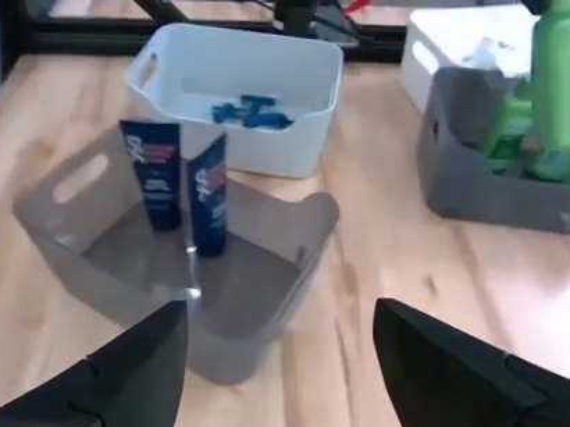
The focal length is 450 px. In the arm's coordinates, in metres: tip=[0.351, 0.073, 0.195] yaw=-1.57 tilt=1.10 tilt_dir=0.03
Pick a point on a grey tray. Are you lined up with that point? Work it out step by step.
Grey tray: at (501, 195)
Going straight down, the gripper lands: below the picture
Error right in the picture ≈ 0.199 m
Error up in the picture ≈ 0.234 m
Picture right, in the arm's axes = (cos(yaw), sin(yaw)) = (cos(-1.57), sin(-1.57)) = (0.001, -1.000)
Picture up, in the arm's axes = (-sin(yaw), cos(yaw)) = (1.000, 0.001)
Move = error right × picture right + error up × picture up = 0.199 × (0.001, -1.000) + 0.234 × (1.000, 0.001) = (0.234, -0.199) m
Target = tip + move = (0.351, 0.073) + (0.234, -0.199) = (0.585, -0.126) m
Length of the move = √(0.234² + (-0.199)²) = 0.307 m
Lined up (within 0.02 m)? 0.307 ≥ 0.02, so no
